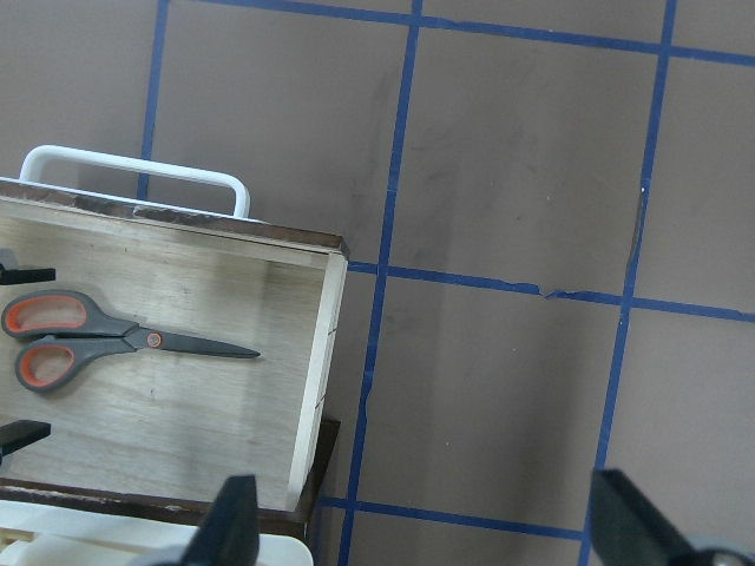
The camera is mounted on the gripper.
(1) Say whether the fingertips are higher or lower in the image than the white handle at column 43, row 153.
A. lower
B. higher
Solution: A
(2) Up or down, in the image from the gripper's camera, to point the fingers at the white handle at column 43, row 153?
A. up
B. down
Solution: A
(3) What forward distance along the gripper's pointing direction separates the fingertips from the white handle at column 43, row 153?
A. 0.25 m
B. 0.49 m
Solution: A
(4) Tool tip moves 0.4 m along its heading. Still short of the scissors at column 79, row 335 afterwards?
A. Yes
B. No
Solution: B
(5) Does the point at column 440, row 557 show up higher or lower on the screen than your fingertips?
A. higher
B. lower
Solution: B
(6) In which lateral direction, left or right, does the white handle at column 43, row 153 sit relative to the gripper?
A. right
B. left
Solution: B
